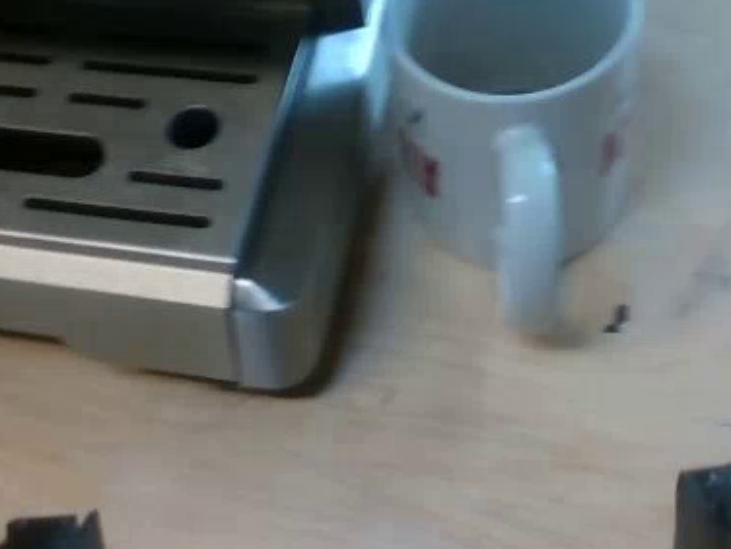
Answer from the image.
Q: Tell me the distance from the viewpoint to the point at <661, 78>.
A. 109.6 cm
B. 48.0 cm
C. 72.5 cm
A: B
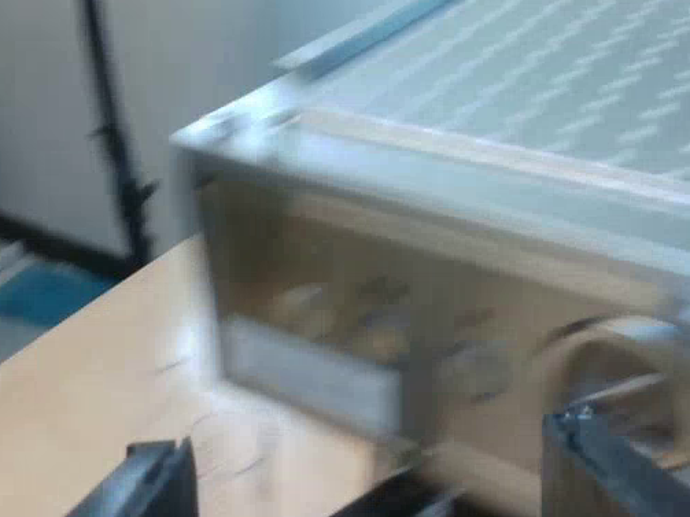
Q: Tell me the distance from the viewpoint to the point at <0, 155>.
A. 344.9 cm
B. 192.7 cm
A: B
